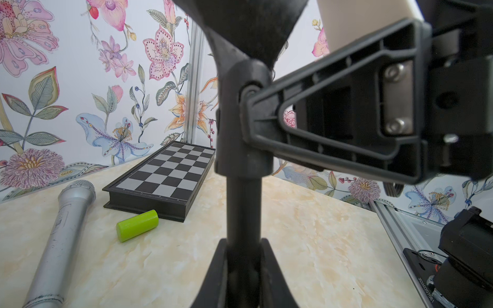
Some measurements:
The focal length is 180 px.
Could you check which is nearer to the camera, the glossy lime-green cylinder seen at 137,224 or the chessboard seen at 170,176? The glossy lime-green cylinder.
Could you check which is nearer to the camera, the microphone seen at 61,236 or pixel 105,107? The microphone seen at 61,236.
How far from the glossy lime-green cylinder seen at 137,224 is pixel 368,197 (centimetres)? Approx. 66.7cm.
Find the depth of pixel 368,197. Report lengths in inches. Approx. 23.6in.
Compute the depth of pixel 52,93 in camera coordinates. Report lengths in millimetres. Approx. 350mm.
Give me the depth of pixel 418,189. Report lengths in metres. Approx. 0.551m.
